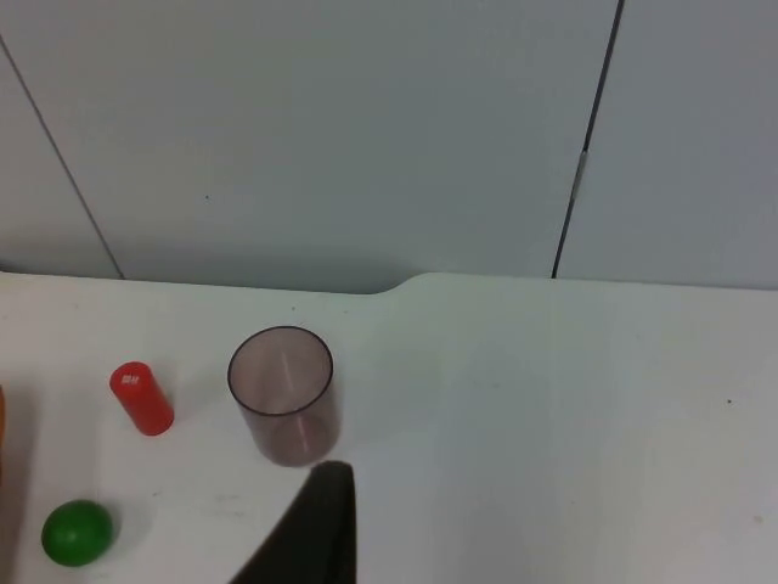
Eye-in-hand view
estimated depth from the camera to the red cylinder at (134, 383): 53.1 centimeters
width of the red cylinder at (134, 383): 2.8 centimeters
